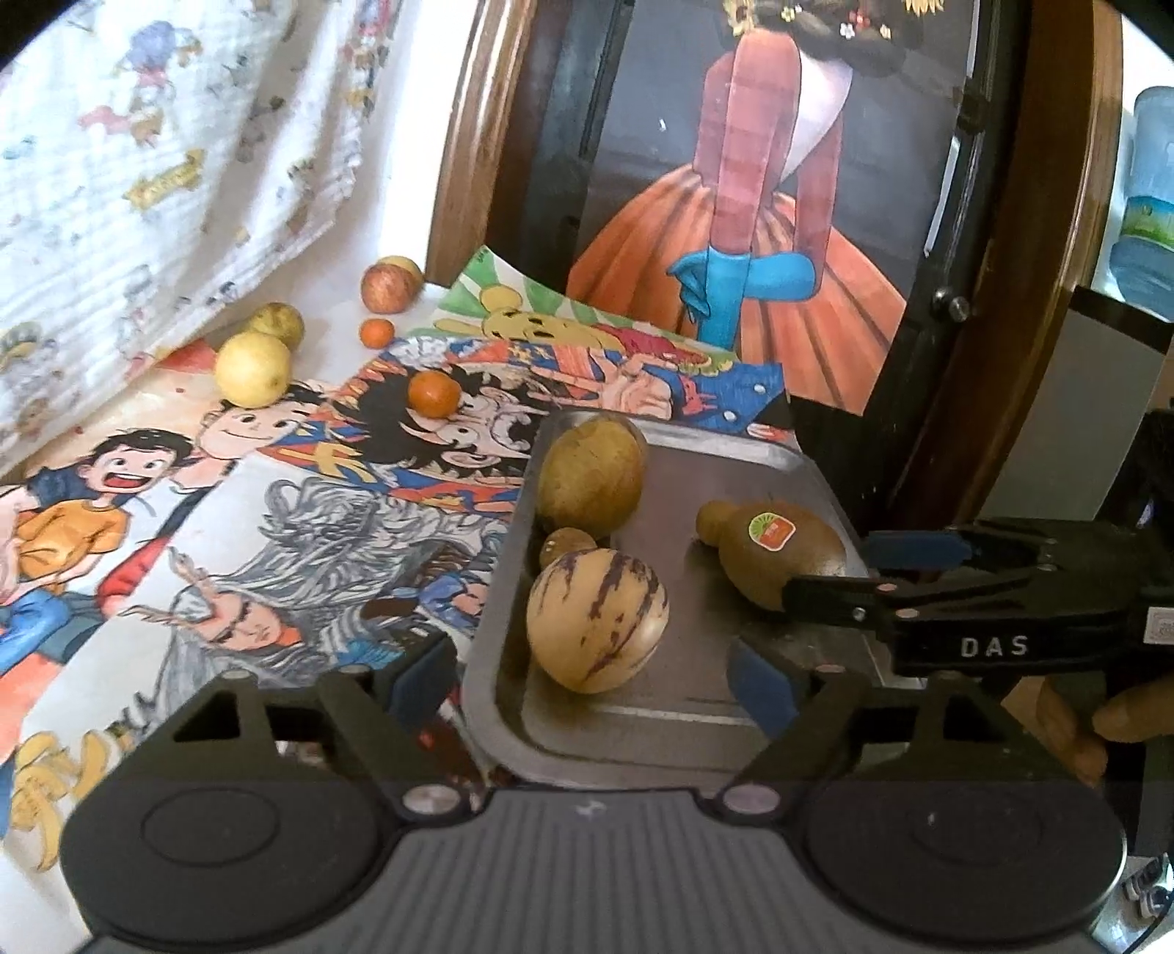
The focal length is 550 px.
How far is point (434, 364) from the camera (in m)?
0.456
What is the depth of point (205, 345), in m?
0.349
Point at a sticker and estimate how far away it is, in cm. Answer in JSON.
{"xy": [772, 531], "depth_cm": 24.2}
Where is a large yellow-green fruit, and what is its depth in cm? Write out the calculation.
Pixel: (591, 474)
Opposite edges: (543, 465), (643, 483)
Span in pixels = √((643 - 543)² + (483 - 465)²) = 102 px
Physical span ≈ 5.2 cm
Distance from the camera = focal length × physical span / span in pixels = 550 × 5.2 / 102 = 28.0 cm
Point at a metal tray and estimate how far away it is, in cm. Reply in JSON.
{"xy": [683, 705], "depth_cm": 20.3}
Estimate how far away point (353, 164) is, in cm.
43.6
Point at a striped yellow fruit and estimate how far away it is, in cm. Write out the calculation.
Pixel: (596, 621)
Opposite edges: (560, 685), (626, 554)
Span in pixels = √((626 - 560)² + (685 - 554)²) = 147 px
Physical span ≈ 5.2 cm
Distance from the camera = focal length × physical span / span in pixels = 550 × 5.2 / 147 = 19.5 cm
